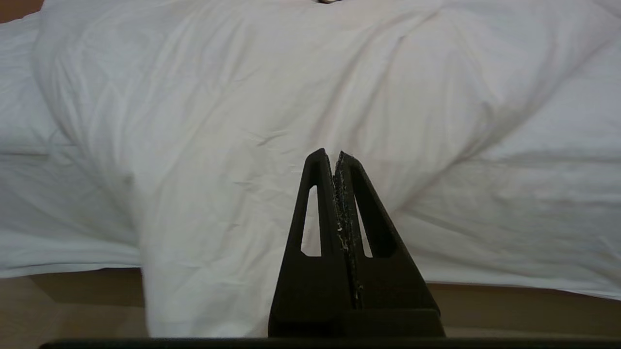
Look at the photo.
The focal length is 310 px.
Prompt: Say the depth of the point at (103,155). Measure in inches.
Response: About 12.7 inches from the camera.

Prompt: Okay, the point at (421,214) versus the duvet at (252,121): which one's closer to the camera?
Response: The duvet at (252,121).

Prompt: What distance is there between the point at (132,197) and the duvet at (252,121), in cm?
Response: About 13.9 centimeters.

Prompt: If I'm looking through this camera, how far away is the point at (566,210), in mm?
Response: Roughly 367 millimeters.

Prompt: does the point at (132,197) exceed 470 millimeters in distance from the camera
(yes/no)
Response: No.

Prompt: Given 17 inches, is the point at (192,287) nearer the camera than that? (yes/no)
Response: Yes.

